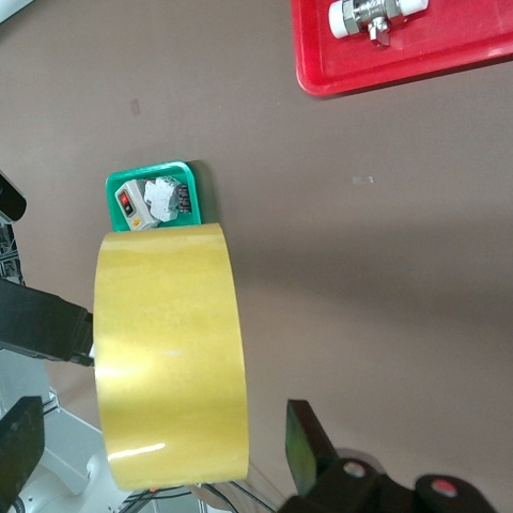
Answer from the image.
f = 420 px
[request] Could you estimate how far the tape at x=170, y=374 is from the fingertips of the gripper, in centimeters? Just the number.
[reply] 3.8
